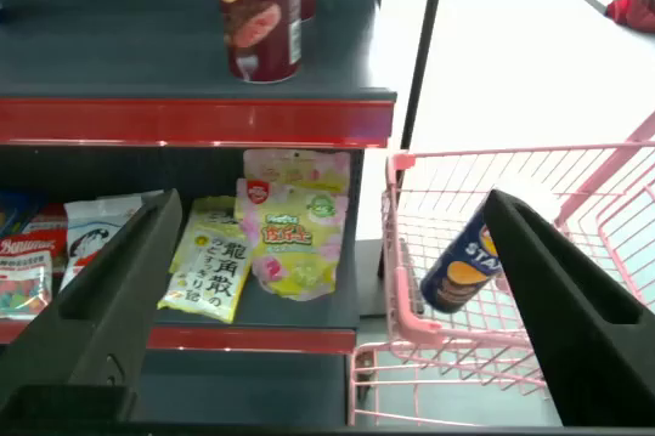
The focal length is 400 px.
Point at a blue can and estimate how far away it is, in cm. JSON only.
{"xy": [467, 265], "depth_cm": 48.1}
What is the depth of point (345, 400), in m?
0.937
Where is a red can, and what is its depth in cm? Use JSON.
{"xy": [261, 18], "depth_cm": 31.2}
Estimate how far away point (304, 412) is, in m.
0.920
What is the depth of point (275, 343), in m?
0.653
